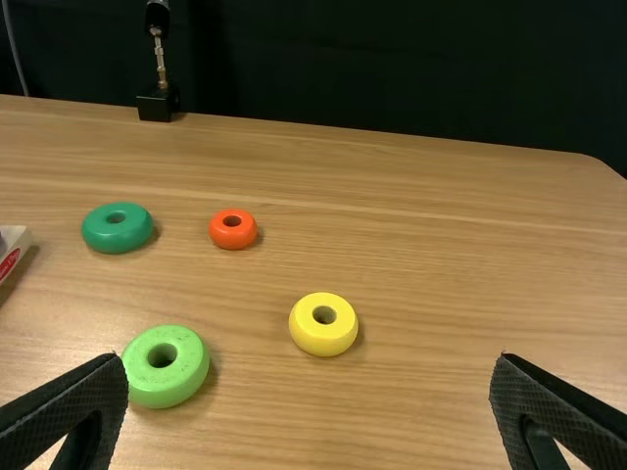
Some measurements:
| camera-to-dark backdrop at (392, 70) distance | 25.0in |
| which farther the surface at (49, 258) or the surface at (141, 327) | The surface at (49, 258) |
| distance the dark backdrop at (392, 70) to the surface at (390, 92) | 1.4in |
